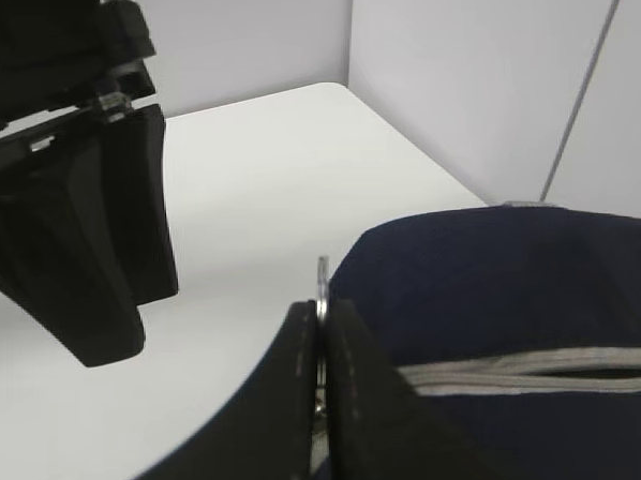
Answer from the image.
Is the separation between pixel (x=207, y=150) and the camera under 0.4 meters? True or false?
False
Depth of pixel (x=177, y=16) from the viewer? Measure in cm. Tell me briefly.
Seen from the camera, pixel (x=177, y=16) lies at a depth of 64.8 centimeters.
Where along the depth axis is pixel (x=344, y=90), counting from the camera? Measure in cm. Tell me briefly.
In camera coordinates, pixel (x=344, y=90) has a depth of 79.7 centimeters.
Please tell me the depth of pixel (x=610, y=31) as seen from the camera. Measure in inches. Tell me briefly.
The depth of pixel (x=610, y=31) is 15.7 inches.
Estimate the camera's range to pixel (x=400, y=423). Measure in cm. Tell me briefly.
From the lens, pixel (x=400, y=423) is about 7.2 centimeters away.
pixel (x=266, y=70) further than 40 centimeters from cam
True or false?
True
